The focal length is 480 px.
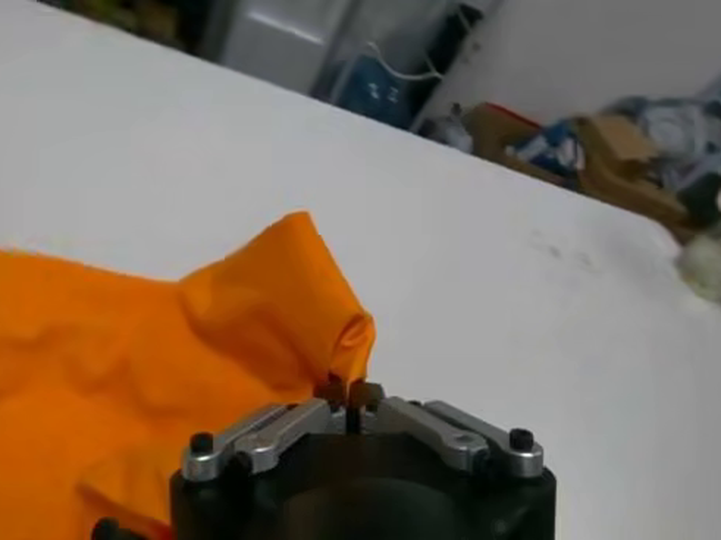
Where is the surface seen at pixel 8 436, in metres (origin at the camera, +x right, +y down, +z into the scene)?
(-0.182, 0.086, 0.233)

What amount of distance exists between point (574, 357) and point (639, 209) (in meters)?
1.945

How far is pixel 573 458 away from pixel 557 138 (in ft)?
6.260

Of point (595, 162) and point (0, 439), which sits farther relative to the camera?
point (595, 162)

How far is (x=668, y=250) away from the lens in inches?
31.28

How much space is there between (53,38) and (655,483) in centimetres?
66.6

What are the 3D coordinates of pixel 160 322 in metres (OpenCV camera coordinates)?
(-0.123, 0.032, 0.287)

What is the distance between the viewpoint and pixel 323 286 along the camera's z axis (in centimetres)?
26.9

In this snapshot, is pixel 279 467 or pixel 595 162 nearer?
pixel 279 467

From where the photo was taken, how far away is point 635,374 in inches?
20.81

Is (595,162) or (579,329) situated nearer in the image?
(579,329)

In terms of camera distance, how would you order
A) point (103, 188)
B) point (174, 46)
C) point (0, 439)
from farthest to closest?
point (174, 46), point (103, 188), point (0, 439)

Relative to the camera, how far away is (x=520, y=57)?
2.036 m

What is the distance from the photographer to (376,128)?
59.2 cm

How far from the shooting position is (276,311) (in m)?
0.272

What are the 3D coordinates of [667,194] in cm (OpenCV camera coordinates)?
(132.7, -32.8, 219.2)

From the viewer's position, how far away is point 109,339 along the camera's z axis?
26.6 centimetres

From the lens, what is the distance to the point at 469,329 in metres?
0.444

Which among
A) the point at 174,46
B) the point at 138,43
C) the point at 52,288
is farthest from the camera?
the point at 174,46

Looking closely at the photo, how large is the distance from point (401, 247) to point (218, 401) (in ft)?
0.826

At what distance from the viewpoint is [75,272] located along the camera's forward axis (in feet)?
0.908

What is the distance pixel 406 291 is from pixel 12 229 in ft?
0.993

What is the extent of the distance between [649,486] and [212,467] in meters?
0.423
